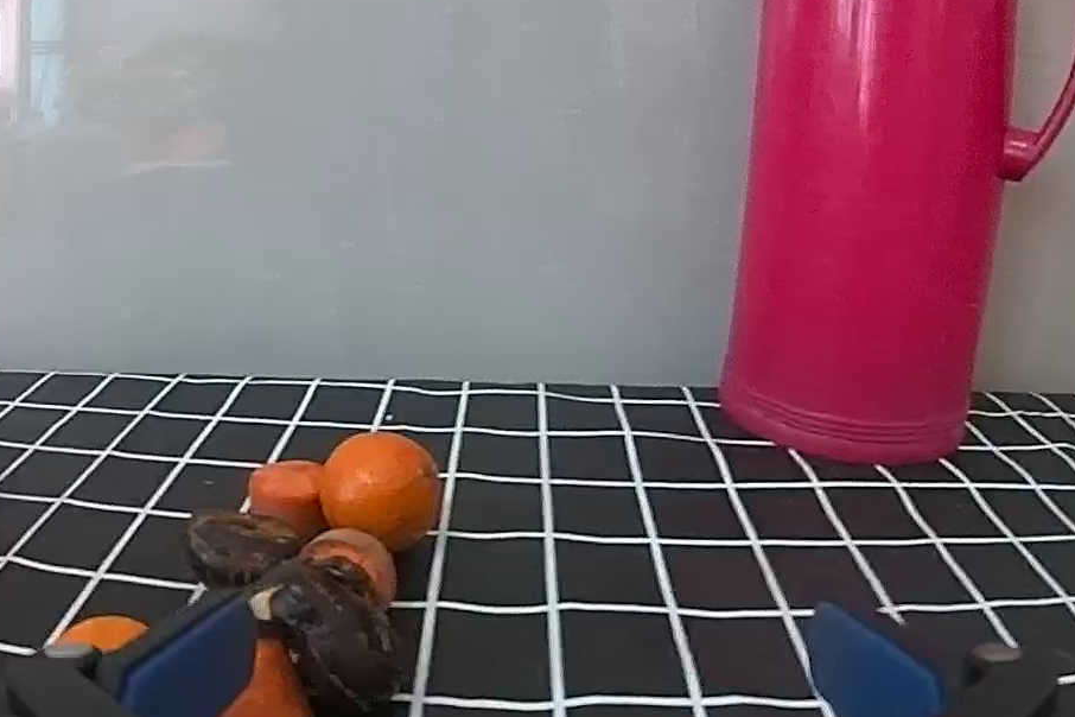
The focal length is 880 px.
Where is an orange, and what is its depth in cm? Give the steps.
Position in the image: (376, 482)
Endpoints: (325, 463), (437, 509)
Apparent span = sqrt((437 - 325)**2 + (509 - 463)**2) = 121 px
Actual span ~ 4.2 cm
Depth = focal length * actual span / apparent span = 880 * 4.2 / 121 = 30.5 cm
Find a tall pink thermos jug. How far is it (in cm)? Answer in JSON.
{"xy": [884, 150], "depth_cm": 36.5}
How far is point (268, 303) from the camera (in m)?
0.49
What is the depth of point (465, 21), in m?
0.45
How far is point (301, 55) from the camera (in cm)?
44.6
